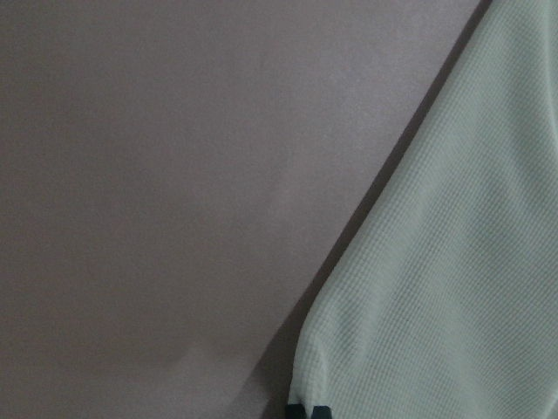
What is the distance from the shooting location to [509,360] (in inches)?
8.39

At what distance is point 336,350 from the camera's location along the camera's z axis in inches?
6.75

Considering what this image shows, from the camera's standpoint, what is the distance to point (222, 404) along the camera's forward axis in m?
0.158

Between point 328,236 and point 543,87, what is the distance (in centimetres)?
15.6

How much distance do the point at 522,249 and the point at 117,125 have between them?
20.2 cm

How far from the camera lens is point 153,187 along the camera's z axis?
14.5 cm

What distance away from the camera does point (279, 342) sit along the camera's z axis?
167 mm

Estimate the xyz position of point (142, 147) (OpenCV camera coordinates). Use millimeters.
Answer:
(-48, -23, 144)

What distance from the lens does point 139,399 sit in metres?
0.146

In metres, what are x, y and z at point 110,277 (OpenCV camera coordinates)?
(-0.059, 0.023, 0.141)

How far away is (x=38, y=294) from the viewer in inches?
5.20

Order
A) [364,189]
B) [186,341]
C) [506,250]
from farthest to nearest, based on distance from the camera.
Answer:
[506,250] > [364,189] > [186,341]

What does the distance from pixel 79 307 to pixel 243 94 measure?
9.7 centimetres

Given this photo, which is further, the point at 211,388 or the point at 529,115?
the point at 529,115

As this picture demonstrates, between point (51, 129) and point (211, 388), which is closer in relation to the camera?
point (51, 129)

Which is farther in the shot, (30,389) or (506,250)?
(506,250)

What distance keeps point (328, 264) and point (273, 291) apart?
2.7 cm

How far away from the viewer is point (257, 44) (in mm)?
159

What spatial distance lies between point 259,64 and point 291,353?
4.68 inches

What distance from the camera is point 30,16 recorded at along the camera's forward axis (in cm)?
12.8

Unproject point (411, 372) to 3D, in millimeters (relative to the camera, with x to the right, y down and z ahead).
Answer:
(61, 75, 189)

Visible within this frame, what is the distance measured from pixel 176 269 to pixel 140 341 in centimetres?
2.8

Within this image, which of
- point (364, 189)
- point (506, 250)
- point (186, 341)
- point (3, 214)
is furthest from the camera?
point (506, 250)
